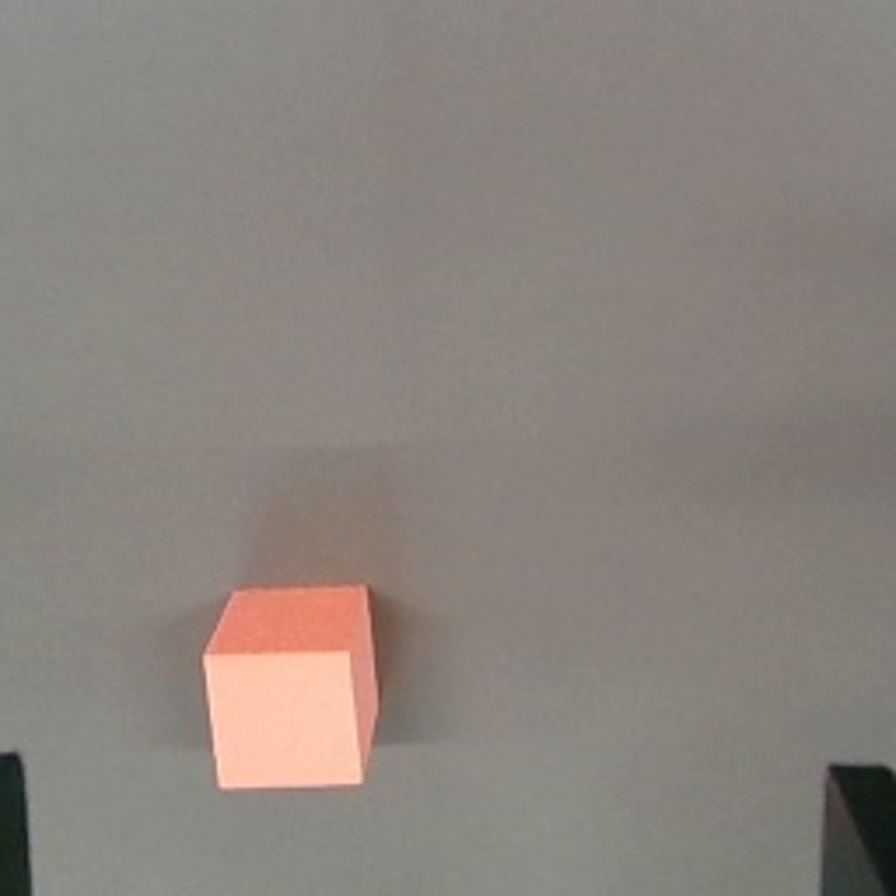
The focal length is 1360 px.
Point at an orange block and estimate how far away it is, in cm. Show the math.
Pixel: (288, 656)
Endpoints: (287, 588), (294, 787)
Size in the image = sqrt((294 - 287)**2 + (787 - 588)**2) = 199 px
Real size ~ 8.3 cm
Depth = focal length * real size / size in the image = 1360 * 8.3 / 199 = 56.7 cm
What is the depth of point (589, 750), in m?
0.629
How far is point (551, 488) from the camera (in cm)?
59.3
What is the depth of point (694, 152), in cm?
55.2
